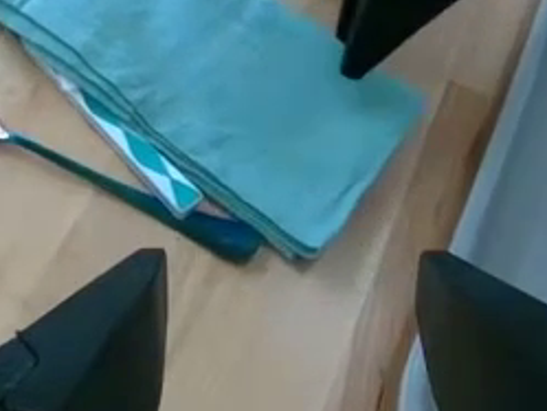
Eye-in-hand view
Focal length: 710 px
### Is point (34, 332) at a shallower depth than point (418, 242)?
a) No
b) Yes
b

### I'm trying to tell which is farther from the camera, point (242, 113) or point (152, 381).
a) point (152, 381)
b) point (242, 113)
b

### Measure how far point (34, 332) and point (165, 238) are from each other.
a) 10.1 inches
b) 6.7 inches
a

